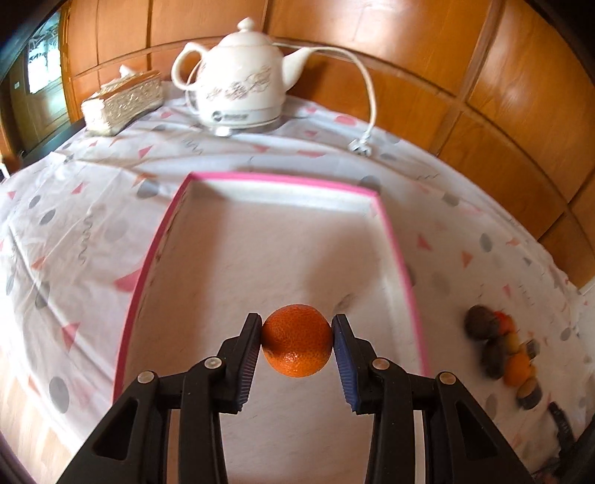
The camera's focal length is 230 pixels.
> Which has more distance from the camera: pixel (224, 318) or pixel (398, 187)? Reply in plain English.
Checking pixel (398, 187) against pixel (224, 318), the farther from the camera turns out to be pixel (398, 187).
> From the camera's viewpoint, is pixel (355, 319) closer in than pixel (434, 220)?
yes
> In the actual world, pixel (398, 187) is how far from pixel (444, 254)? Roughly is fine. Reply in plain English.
Measured in 3D, the distance from pixel (398, 187) to pixel (444, 254) is 0.10 m.
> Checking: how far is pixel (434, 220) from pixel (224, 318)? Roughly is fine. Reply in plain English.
A string stretched from pixel (434, 220) to pixel (224, 318) would measure 0.28 m.
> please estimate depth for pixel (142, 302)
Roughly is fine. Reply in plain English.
The distance from the camera to pixel (142, 302) is 0.12 m.
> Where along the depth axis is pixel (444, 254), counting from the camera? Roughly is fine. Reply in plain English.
Along the camera's viewing axis, pixel (444, 254) is 0.23 m out.
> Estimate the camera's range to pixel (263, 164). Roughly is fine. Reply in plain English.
The estimated depth of pixel (263, 164) from the camera is 0.24 m.
